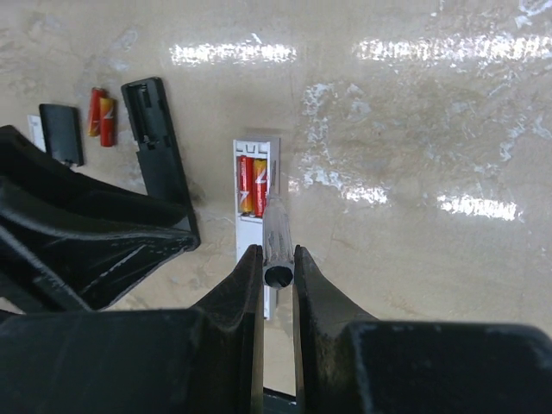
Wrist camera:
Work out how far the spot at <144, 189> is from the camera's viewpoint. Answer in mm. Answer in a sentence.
Relative to the camera, the spot at <144, 189> sits at a depth of 317mm.
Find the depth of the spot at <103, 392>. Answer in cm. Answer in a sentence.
From the viewpoint of this photo, the spot at <103, 392> is 3.0cm away.
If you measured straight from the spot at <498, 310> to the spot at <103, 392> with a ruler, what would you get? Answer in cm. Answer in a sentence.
The direct distance between the spot at <498, 310> and the spot at <103, 392> works out to 27.9cm.
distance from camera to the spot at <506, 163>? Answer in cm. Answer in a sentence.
Along the camera's viewing axis, the spot at <506, 163> is 21.2cm out.
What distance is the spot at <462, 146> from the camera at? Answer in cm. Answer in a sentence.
Looking through the camera, the spot at <462, 146> is about 21.7cm away.
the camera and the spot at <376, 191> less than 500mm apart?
yep
